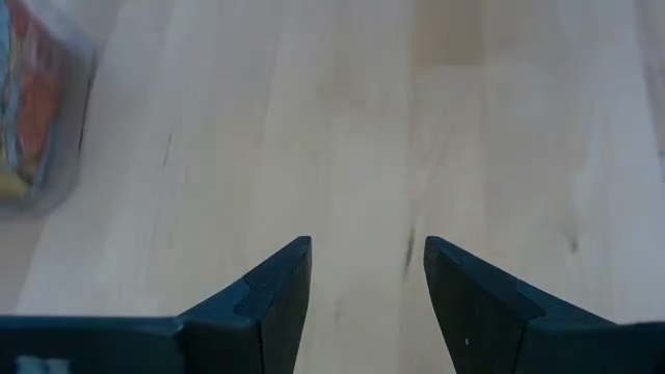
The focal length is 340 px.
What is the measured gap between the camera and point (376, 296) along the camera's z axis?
0.618 ft

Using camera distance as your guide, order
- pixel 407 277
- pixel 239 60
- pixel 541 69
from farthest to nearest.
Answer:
pixel 239 60 > pixel 541 69 > pixel 407 277

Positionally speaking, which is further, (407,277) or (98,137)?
(98,137)

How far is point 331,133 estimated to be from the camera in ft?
0.728

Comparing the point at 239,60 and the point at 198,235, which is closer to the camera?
the point at 198,235

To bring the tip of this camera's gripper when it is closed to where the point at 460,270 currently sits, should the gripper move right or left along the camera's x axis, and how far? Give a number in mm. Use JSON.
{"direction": "right", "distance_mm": 20}

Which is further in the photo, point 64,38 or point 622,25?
point 64,38

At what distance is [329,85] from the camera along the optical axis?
0.764 ft

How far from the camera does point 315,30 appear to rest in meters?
0.249

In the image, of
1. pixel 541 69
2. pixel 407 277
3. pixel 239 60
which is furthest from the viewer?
pixel 239 60

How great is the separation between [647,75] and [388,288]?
0.209 m

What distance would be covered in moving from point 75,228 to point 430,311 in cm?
23.4

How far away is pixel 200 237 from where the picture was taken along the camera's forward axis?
212 millimetres

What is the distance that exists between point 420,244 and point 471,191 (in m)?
0.044

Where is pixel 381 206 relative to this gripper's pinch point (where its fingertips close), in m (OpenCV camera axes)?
(0.018, -0.009, 0.094)

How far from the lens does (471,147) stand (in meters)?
0.208

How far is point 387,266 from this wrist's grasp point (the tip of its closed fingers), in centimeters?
8.9

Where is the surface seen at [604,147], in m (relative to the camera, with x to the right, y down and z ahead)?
(0.160, -0.026, 0.198)

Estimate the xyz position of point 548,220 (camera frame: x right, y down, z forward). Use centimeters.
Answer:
(12.1, 1.7, 18.9)

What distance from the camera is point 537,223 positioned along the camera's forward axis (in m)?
0.189

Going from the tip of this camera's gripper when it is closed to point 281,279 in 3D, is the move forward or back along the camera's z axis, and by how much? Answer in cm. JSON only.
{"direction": "back", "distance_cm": 3.6}

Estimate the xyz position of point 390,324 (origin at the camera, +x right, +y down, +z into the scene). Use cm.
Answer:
(3.0, 7.3, 18.3)

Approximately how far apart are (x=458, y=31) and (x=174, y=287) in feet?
0.829

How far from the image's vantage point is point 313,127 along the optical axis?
22.5 centimetres

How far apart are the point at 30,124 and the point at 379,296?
0.248 m

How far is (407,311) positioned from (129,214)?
0.616 ft

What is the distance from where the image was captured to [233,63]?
249 millimetres
